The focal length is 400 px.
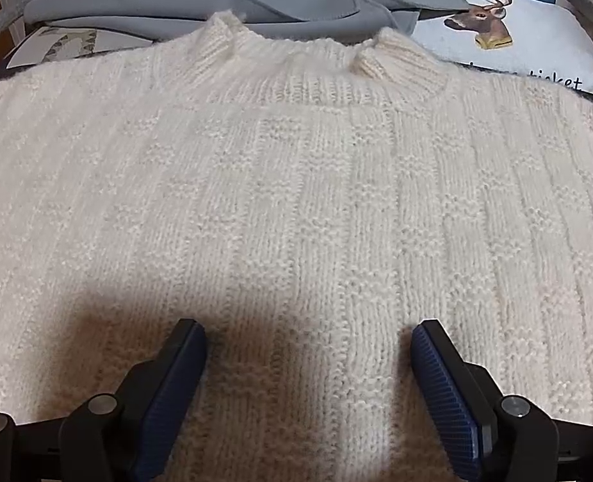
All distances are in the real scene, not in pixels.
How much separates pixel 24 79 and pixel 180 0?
0.384 m

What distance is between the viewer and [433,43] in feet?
1.502

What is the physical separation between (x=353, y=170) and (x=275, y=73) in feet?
0.275

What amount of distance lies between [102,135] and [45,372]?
116 mm

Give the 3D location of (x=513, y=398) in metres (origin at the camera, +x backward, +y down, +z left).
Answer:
(-0.074, 0.036, -0.048)

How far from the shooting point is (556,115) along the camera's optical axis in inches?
6.70

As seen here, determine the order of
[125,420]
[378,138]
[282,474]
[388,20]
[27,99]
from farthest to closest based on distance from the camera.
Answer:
[388,20], [27,99], [378,138], [282,474], [125,420]

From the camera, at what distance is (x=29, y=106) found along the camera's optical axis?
188 mm

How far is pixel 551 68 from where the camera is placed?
436 millimetres

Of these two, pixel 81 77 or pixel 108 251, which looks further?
pixel 81 77

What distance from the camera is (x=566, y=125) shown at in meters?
0.166

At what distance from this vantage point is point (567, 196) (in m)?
0.140

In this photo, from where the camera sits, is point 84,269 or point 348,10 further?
point 348,10

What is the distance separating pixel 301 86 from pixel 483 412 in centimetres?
16.3

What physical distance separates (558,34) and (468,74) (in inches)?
18.79

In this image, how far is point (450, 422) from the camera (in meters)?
0.078

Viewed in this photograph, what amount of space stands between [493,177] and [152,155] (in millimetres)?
145

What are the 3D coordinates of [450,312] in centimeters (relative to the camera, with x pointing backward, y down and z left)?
(-11.6, 2.3, -4.8)

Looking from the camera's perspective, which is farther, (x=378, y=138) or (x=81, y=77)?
(x=81, y=77)

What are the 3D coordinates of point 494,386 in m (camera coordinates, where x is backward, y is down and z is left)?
(-0.081, 0.035, -0.046)

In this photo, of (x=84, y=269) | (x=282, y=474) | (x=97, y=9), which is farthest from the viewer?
(x=97, y=9)

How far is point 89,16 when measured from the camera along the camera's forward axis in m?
0.527

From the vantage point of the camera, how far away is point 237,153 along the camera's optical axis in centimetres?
15.8
